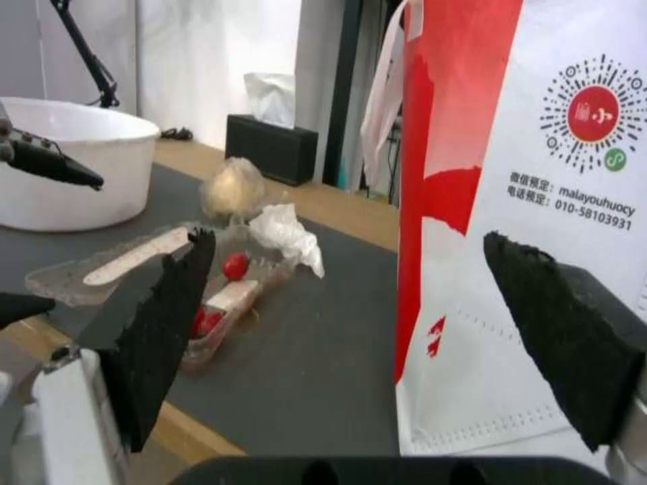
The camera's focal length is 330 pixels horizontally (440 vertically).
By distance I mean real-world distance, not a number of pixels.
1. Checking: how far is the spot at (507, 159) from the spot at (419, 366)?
11.5 centimeters
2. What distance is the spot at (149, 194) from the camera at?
55.4 centimeters
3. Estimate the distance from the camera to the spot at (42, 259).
34.2 centimeters
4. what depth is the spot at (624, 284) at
16.8 centimeters
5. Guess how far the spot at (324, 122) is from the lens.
107.7 centimeters
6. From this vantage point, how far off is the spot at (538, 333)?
9.5 centimeters
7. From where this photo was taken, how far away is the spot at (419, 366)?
22.7 centimeters
